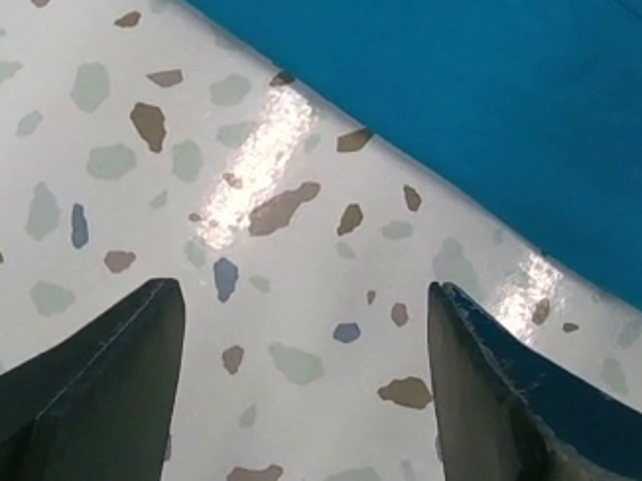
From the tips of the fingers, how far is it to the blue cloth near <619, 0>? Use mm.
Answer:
226
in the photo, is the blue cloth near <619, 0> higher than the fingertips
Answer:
yes
